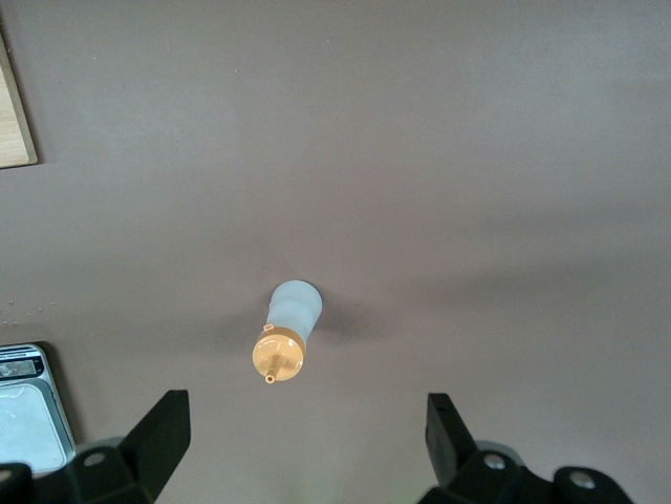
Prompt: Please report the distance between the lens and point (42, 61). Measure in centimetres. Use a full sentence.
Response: Measured from the camera, point (42, 61) is 50.1 centimetres away.

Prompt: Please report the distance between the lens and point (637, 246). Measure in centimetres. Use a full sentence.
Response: Measured from the camera, point (637, 246) is 53.9 centimetres away.

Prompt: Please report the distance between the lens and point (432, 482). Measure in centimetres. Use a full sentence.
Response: Measured from the camera, point (432, 482) is 64.0 centimetres away.

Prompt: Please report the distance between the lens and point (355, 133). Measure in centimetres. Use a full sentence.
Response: Measured from the camera, point (355, 133) is 51.3 centimetres away.

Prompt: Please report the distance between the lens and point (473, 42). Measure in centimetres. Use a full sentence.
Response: Measured from the camera, point (473, 42) is 48.4 centimetres away.

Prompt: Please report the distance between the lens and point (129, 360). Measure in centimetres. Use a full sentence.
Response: Measured from the camera, point (129, 360) is 60.0 centimetres away.

